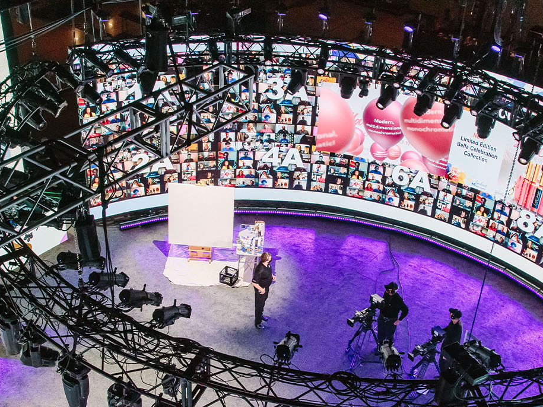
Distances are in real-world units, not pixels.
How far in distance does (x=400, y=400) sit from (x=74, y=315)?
371cm

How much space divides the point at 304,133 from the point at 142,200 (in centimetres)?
364

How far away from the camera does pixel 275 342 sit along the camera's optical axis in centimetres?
1133

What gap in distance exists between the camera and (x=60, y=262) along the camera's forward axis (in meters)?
9.75

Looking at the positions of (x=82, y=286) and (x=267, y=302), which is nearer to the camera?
(x=82, y=286)

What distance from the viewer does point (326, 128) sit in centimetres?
1498

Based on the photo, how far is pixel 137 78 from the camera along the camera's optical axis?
1181 centimetres

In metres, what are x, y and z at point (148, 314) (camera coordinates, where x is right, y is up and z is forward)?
(-2.12, -1.92, 12.68)

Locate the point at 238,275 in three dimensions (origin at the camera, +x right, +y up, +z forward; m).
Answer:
(-0.62, -1.34, 13.70)

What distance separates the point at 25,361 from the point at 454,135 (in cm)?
858

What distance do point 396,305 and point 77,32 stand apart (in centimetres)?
727

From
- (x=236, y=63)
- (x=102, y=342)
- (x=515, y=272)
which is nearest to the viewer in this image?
(x=102, y=342)

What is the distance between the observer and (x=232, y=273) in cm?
1372

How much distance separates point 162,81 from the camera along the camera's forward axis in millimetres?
14190

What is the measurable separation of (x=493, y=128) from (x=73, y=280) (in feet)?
25.9

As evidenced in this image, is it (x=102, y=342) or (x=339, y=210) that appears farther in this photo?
(x=339, y=210)

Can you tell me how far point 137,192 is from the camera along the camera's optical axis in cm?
1527

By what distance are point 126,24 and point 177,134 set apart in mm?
5067

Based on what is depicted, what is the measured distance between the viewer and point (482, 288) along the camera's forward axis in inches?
489

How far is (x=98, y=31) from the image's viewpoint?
13431 millimetres

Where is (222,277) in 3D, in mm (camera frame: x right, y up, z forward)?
(-905, -1370, 13672)

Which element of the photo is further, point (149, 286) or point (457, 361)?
point (149, 286)

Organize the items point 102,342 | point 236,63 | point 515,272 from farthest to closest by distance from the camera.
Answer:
point 515,272 > point 236,63 > point 102,342
